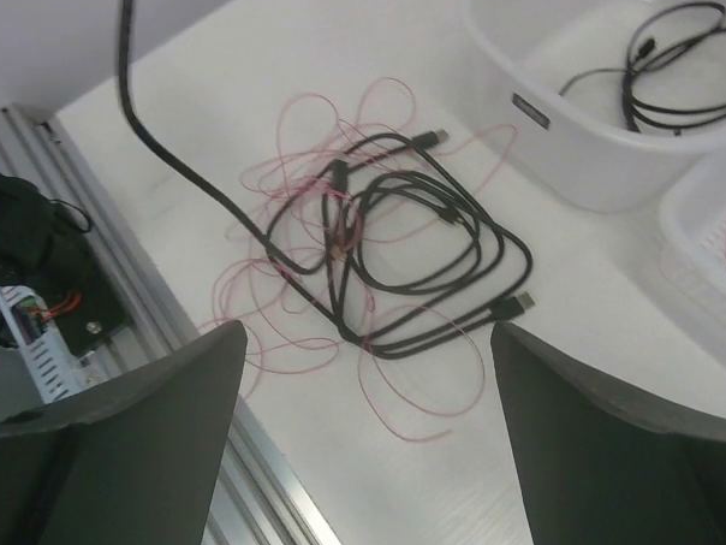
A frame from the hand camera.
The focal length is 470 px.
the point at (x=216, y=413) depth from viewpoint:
0.12 m.
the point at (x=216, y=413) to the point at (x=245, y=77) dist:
0.59 m.
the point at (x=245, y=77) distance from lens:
0.63 m.
